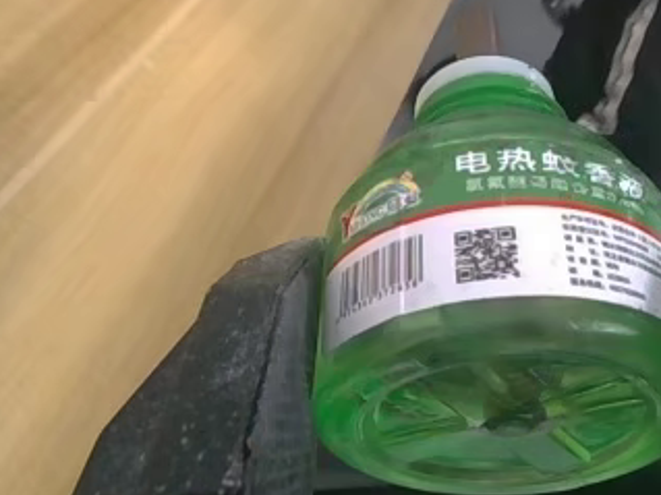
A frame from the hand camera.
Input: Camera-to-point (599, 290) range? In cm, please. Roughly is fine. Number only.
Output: 7
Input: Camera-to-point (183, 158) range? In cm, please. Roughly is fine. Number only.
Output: 30
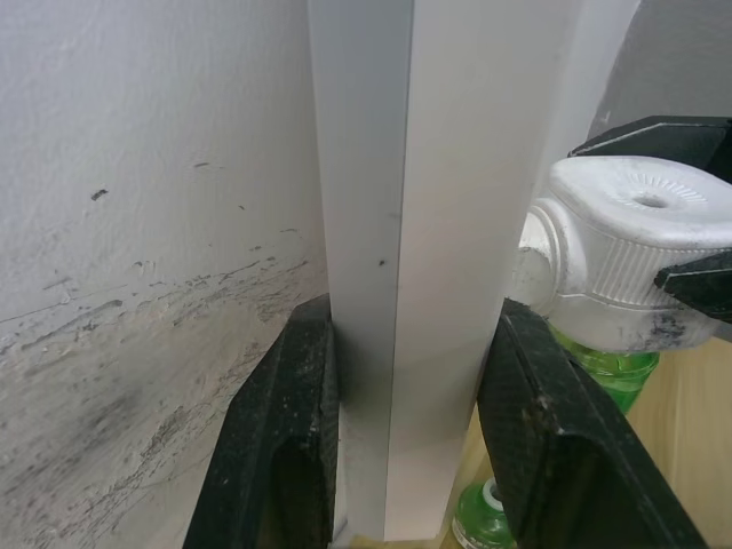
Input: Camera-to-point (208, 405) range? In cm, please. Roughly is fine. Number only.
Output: 13
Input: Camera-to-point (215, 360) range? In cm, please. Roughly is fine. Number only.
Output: 13
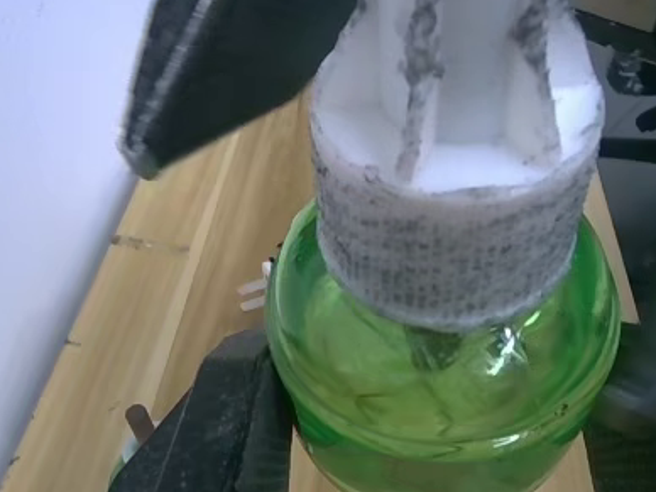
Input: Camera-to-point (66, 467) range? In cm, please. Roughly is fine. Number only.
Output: 31
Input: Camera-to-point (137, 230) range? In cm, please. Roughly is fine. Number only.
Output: 42
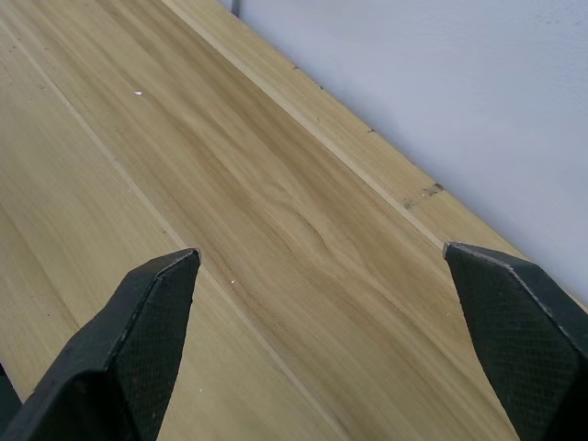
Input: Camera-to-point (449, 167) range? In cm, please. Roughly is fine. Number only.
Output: 32
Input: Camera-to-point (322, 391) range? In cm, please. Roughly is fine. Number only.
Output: 18
